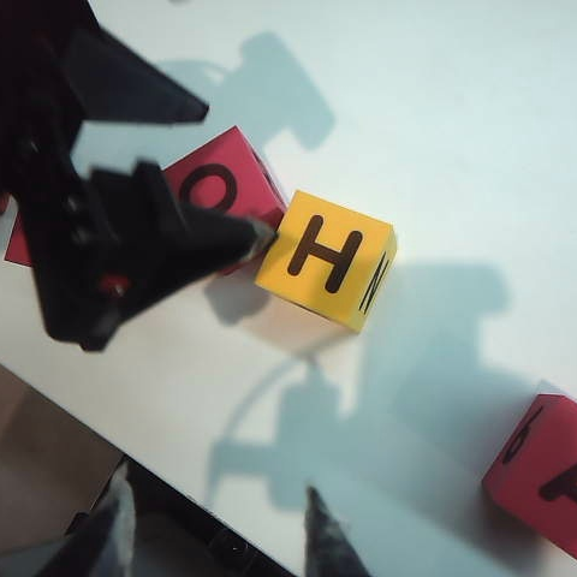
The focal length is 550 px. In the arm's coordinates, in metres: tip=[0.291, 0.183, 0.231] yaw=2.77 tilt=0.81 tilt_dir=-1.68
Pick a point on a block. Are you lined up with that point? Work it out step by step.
Block: at (567, 474)
Spot straight below the gripper: (357, 443)
Offset right in the picture ≈ 0.087 m
Offset up in the picture ≈ -0.006 m
Picture right, in the arm's axes = (cos(yaw), sin(yaw)) = (cos(2.77), sin(2.77)) = (-0.932, 0.363)
Picture up, in the arm's axes = (-sin(yaw), cos(yaw)) = (-0.363, -0.932)
Move = offset right × picture right + offset up × picture up = 0.087 × (-0.932, 0.363) + (-0.006) × (-0.363, -0.932) = (-0.079, 0.037) m
Target = tip + move = (0.291, 0.183) + (-0.079, 0.037) = (0.212, 0.220) m
Distance to move = √((-0.079)² + 0.037²) = 0.087 m
Lined up (within 0.02 m)? 0.087 ≥ 0.02, so no
